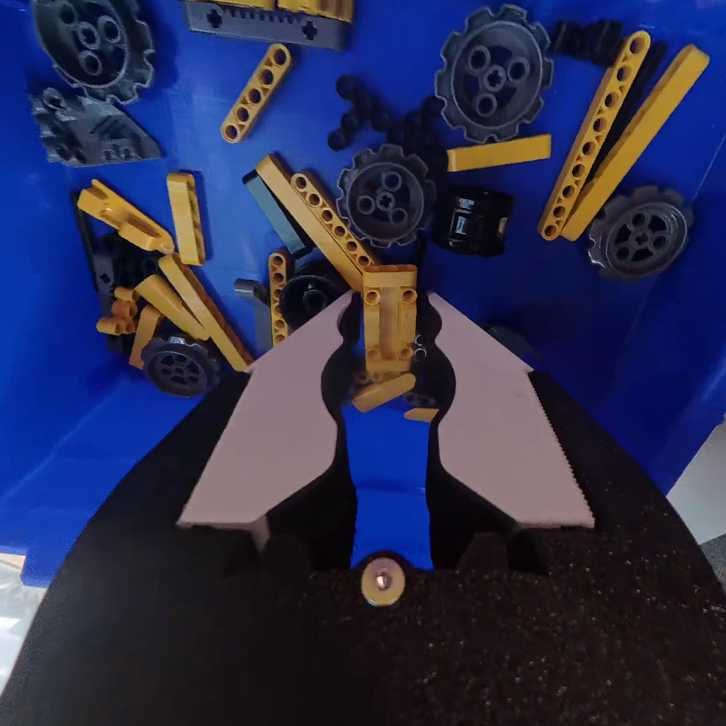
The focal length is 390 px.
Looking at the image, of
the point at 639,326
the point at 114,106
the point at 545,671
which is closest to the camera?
the point at 545,671

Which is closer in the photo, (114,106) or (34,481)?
(114,106)

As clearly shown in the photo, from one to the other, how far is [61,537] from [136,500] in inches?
5.08

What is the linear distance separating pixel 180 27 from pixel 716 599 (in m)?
0.208

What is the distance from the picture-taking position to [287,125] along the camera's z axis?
5.88 inches

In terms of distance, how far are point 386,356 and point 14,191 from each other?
0.500ft

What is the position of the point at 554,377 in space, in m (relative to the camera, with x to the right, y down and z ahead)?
(0.103, 0.007, 0.200)

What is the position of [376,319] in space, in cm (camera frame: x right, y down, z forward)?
(0.6, -1.7, 14.3)

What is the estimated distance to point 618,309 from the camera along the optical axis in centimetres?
17.3

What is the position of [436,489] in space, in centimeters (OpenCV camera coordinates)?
(1.5, 2.4, 7.6)

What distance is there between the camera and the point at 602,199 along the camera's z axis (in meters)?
0.142

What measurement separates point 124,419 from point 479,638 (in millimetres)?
209

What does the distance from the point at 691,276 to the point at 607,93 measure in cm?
8.0

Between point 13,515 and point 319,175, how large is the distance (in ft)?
0.602

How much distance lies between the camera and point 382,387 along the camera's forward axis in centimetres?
20.6

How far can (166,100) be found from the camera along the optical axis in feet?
0.492

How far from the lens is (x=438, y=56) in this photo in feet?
0.424

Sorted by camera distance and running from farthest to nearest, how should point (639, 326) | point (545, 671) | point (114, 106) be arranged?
point (639, 326)
point (114, 106)
point (545, 671)

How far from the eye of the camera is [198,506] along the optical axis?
0.229 ft

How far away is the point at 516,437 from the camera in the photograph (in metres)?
0.077

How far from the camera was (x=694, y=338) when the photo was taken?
0.470 ft

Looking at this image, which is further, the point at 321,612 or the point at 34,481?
the point at 34,481
